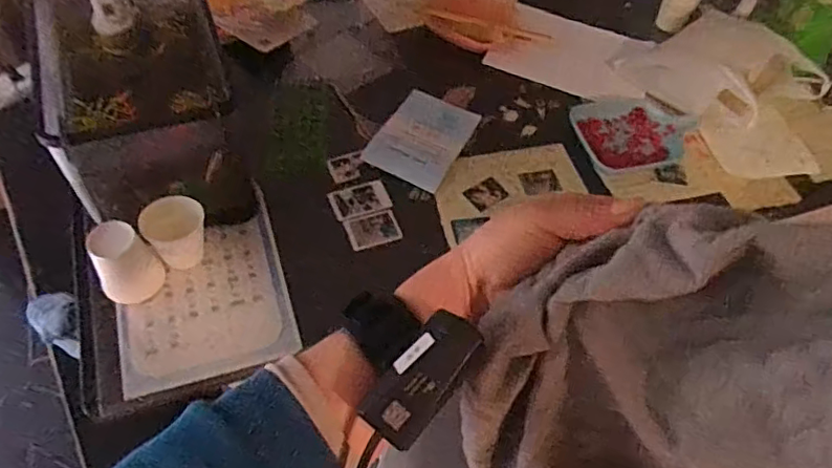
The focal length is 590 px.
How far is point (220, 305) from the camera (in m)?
0.774
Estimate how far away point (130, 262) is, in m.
0.720
